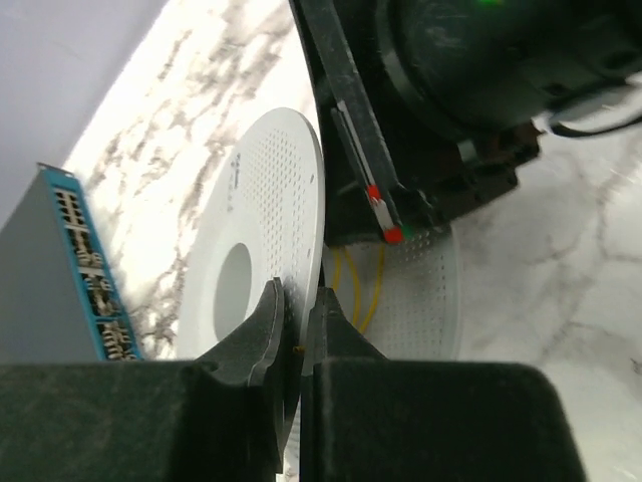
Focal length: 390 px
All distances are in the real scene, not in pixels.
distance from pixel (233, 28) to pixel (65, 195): 288 millimetres
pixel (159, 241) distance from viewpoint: 409 millimetres
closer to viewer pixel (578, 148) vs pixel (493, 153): pixel (493, 153)
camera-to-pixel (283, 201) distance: 172 millimetres
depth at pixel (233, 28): 407 millimetres
